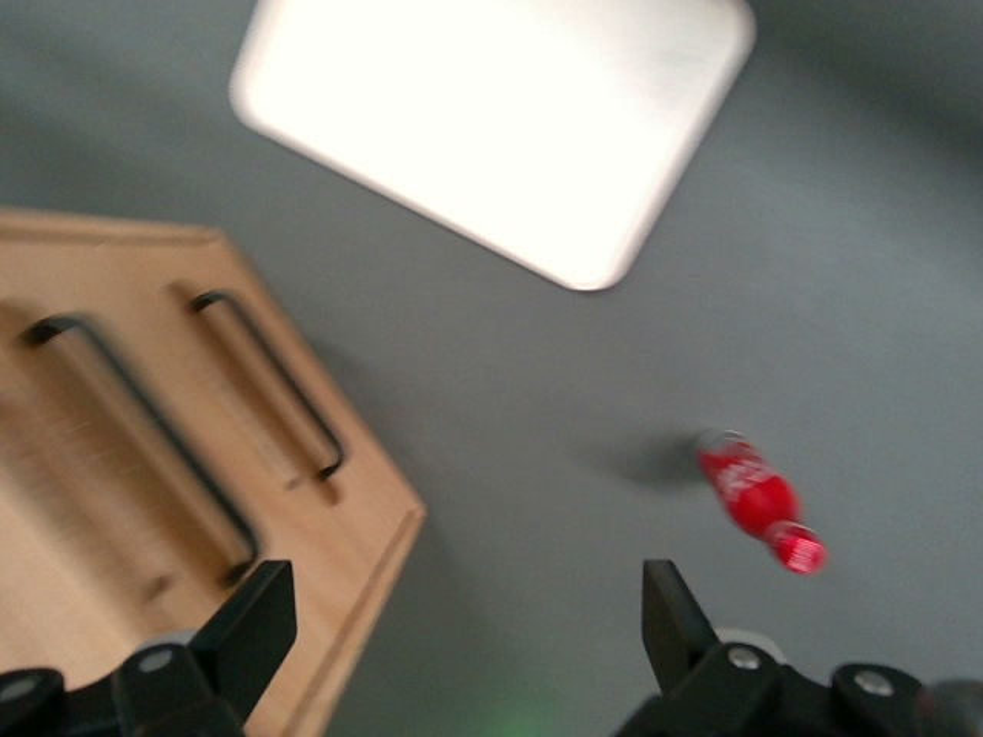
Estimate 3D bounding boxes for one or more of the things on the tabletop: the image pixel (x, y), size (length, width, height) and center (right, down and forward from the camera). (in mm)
red soda bottle: [761, 502], [46, 41, 188], [209, 97, 477] mm

